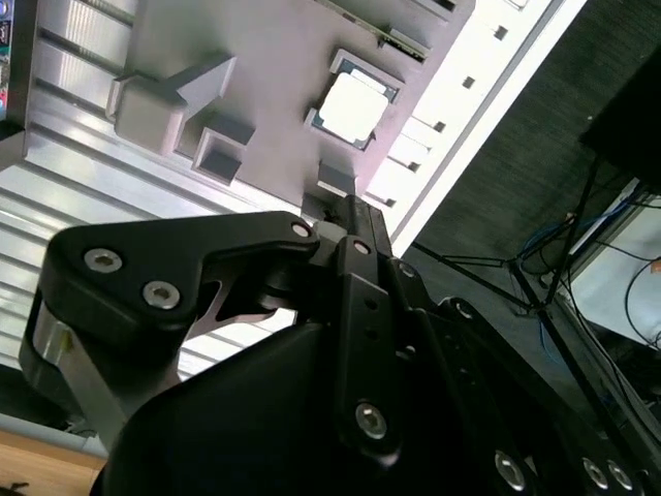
Which one is more in the foreground, point <61, 211> or point <658, 284>? Answer: Point <61, 211>.
Could you estimate how far point <479, 152> is from the camera? Answer: Around 119.4 cm.
Okay, point <286, 45> versus point <158, 279>: which one's closer to the camera? Answer: Point <158, 279>.
how far away is point <542, 74> from point <286, 45> Answer: Around 102.0 cm.
What's the distance to point <542, 74> from the camera position? Answer: Around 107.4 cm.
Can you tell how far point <595, 243> is from the camera? Answer: Around 119.9 cm.
